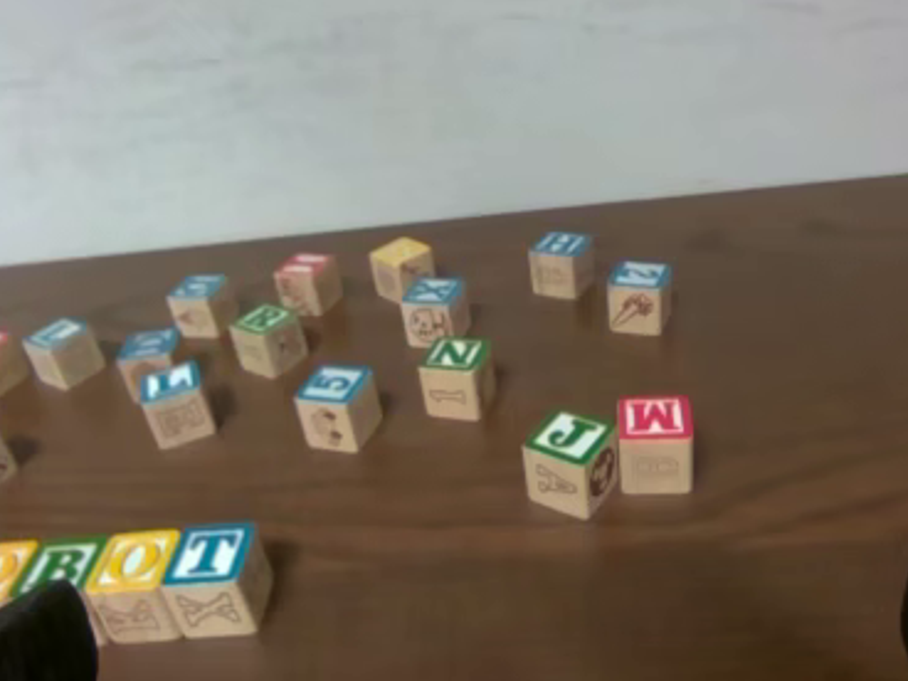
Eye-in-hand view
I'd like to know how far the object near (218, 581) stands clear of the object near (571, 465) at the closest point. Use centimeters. 11.0
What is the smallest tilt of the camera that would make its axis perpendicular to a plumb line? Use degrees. 31
